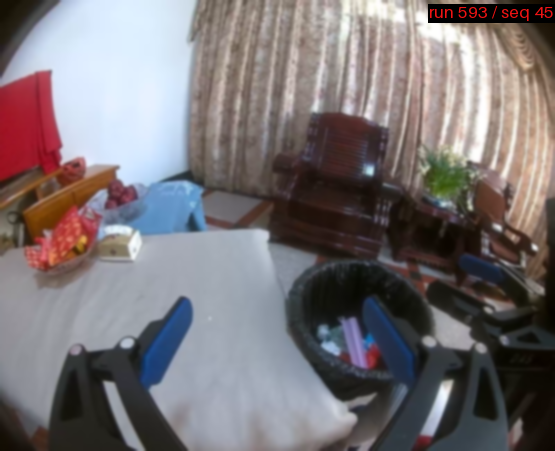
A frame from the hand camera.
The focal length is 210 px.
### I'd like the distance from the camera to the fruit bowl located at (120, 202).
24.2 inches

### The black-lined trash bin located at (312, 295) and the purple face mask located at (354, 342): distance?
6.7 inches

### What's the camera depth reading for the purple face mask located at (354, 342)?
18.4 inches

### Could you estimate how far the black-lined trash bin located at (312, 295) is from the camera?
19.2 inches

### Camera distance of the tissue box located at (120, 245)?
17.4 inches

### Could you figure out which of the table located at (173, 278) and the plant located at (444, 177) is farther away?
the plant

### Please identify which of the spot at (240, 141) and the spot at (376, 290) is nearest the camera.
the spot at (376, 290)

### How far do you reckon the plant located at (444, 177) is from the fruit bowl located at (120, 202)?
71.8 inches

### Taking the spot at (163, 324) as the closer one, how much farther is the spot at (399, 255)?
52.3 inches

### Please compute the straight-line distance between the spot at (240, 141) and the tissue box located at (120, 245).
76.6 inches

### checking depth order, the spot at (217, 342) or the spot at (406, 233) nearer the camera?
the spot at (217, 342)

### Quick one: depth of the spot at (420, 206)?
47.8 inches

